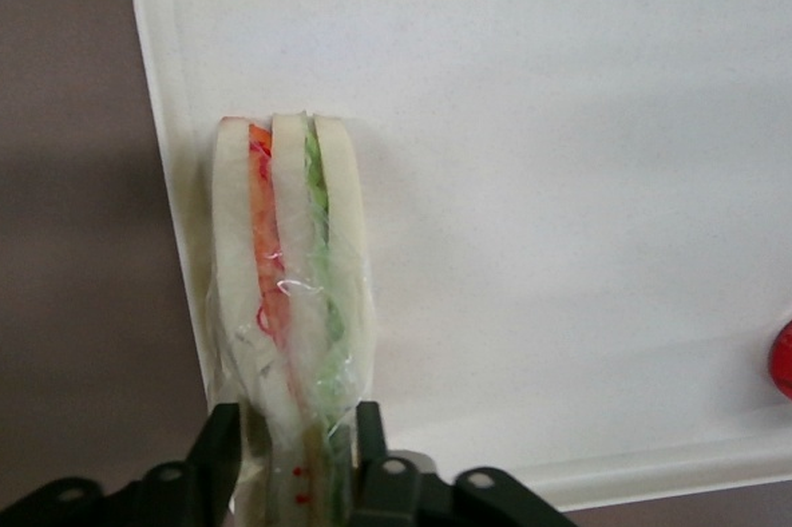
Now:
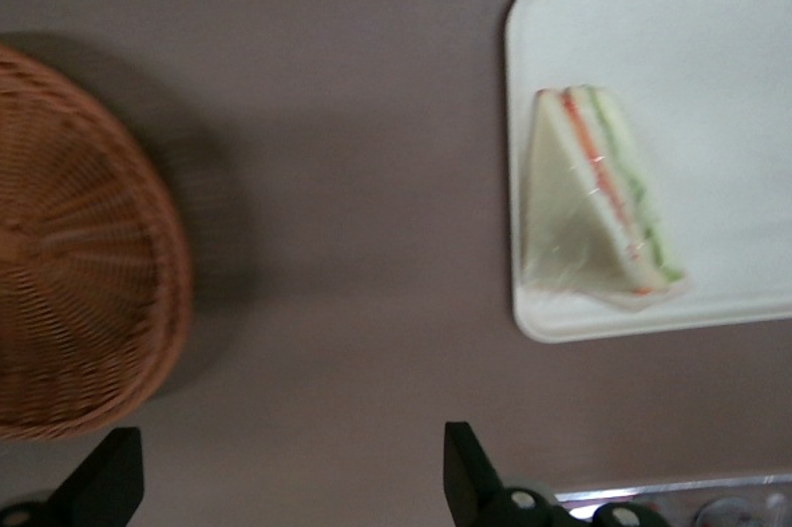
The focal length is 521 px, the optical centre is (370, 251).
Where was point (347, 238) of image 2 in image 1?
out of view
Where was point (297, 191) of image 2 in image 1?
out of view
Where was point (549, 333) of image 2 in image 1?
hidden
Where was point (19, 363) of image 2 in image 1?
out of view
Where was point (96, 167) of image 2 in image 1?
out of view
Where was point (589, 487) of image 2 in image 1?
out of view
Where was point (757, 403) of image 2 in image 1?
out of view
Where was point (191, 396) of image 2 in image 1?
out of view
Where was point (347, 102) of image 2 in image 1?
out of view
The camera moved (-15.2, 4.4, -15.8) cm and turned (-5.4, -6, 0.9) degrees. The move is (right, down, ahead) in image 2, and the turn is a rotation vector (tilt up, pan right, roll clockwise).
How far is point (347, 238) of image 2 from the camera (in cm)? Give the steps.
Same point in image 1: out of view, so can't triangulate
Depth: about 39.7 cm
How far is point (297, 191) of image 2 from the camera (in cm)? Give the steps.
Same point in image 1: out of view, so can't triangulate
Depth: about 38.4 cm
